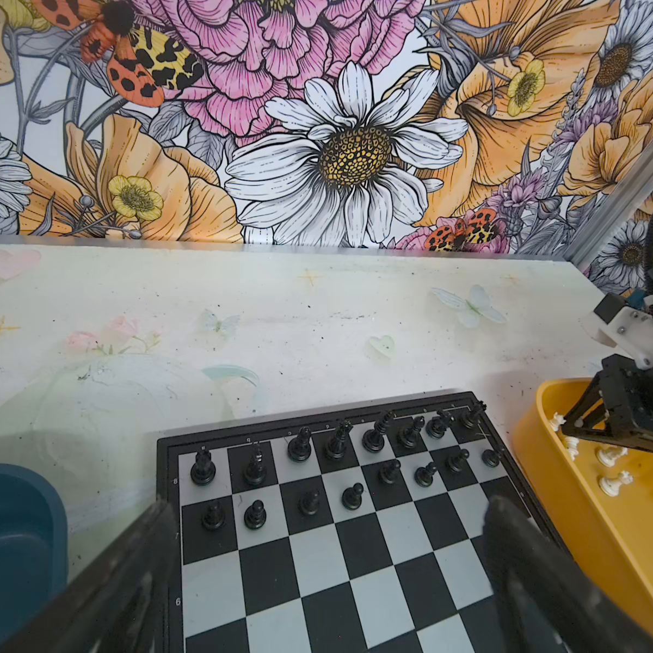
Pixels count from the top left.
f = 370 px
Sharing only one half of the picture, right or left, which half would mostly leave out the white pawn seen at (x=611, y=484)? Answer: Left.
Would nudging the camera rightward bring the white pawn seen at (x=611, y=484) closer to the middle of the view? Answer: Yes.
